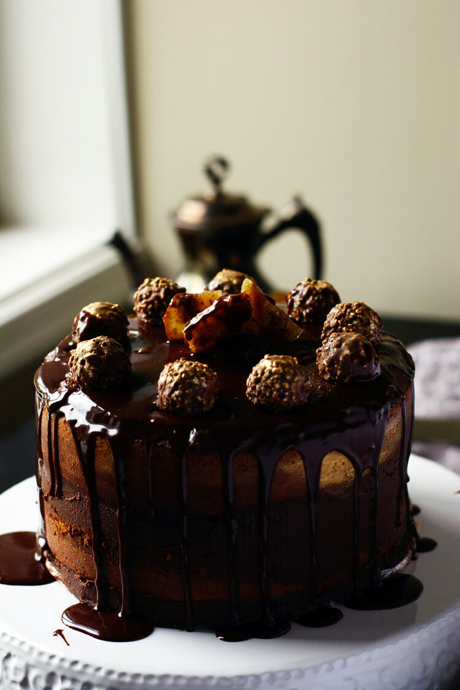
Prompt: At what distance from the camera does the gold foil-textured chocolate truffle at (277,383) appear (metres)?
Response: 0.535

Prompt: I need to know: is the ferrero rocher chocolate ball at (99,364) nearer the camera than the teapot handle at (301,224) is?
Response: Yes

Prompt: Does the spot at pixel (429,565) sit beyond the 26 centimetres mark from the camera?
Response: Yes

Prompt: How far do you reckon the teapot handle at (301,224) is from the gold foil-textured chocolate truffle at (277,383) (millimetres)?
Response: 433

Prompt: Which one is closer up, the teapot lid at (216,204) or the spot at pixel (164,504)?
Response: spot at pixel (164,504)

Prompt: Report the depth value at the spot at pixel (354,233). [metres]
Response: 1.150

